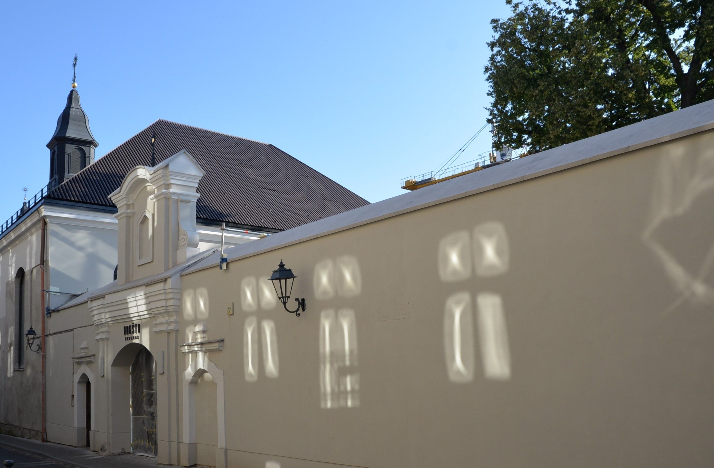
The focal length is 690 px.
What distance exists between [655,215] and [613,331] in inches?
48.5

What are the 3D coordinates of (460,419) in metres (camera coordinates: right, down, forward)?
(1.28, 2.31, 8.50)

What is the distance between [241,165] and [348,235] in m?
21.0

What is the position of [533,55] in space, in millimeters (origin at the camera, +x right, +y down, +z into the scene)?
(4786, -4838, 18864)

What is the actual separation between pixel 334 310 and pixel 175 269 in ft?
19.6

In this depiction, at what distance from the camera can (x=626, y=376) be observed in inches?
270

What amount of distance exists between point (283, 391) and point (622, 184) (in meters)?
6.93

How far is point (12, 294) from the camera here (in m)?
28.0

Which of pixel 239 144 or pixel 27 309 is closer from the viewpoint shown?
pixel 27 309

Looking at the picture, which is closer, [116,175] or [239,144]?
[116,175]

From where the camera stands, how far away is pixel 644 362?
6.72m

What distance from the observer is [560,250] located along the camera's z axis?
7.60 metres

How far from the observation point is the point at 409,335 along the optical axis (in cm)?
939

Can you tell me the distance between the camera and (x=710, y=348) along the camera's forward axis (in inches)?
246

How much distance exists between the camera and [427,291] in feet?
30.1

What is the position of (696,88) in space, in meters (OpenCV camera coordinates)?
(8.73, -3.74, 18.01)

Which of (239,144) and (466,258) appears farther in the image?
(239,144)

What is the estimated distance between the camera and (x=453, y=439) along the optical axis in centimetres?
857

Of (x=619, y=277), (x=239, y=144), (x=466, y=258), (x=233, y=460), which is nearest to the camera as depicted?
(x=619, y=277)

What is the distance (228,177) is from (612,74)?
16.8 m

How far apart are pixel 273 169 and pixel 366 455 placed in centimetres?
2321

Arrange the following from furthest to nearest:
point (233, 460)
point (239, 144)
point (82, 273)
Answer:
point (239, 144), point (82, 273), point (233, 460)

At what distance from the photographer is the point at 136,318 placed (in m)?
16.4
